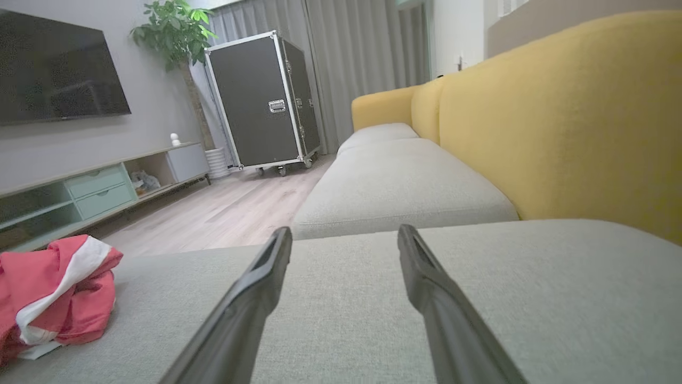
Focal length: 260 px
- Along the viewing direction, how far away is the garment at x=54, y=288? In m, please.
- 0.30m.
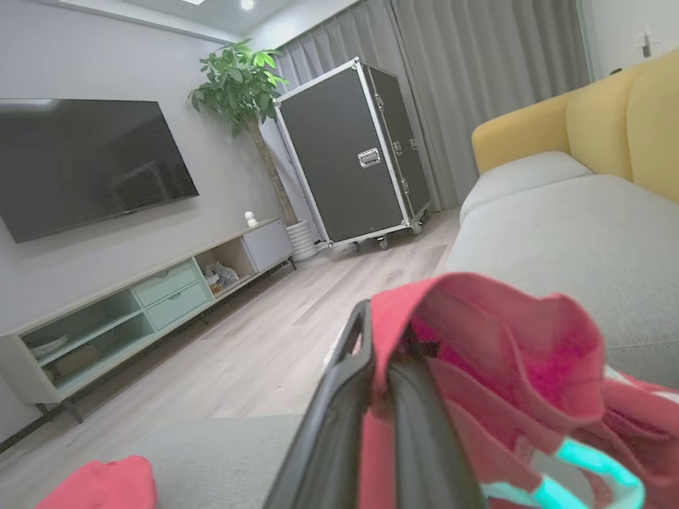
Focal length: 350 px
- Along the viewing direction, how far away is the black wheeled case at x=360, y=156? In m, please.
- 2.53m.
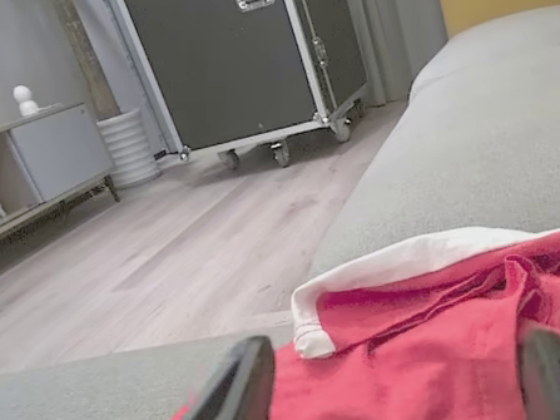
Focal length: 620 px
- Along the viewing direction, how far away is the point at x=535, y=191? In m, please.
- 0.58m.
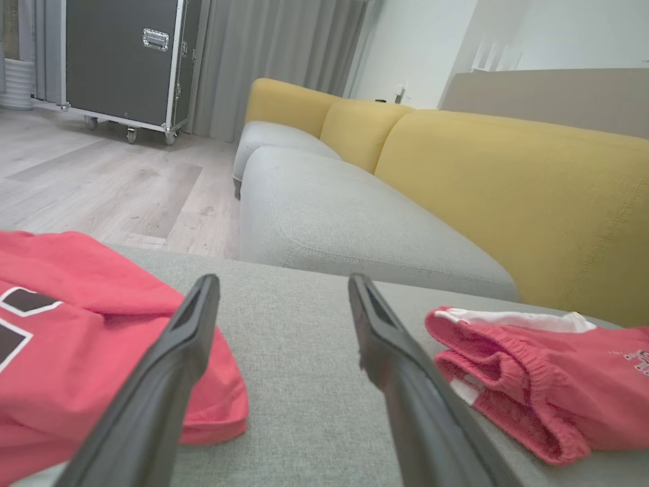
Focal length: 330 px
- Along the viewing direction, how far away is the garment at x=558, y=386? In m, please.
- 0.23m.
